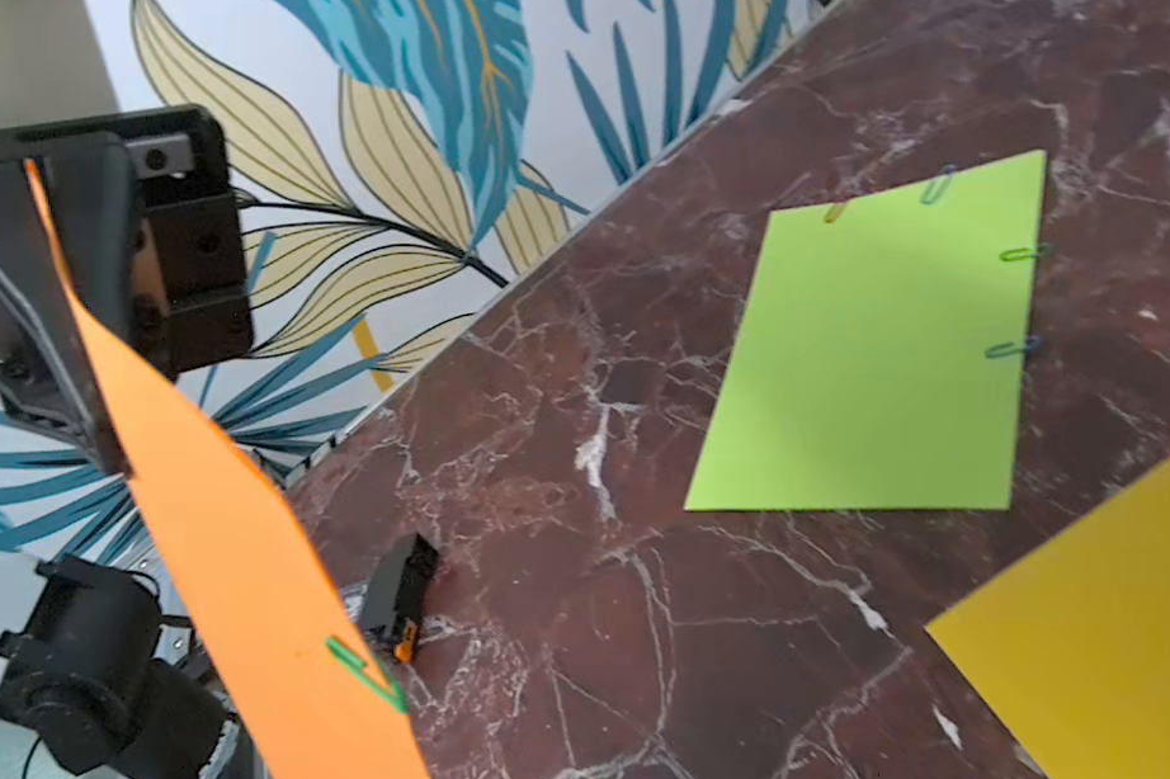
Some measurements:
> Ignore everything else; how wide is the lime green sheet (millimeters)? Roughly is fine.
151 millimetres
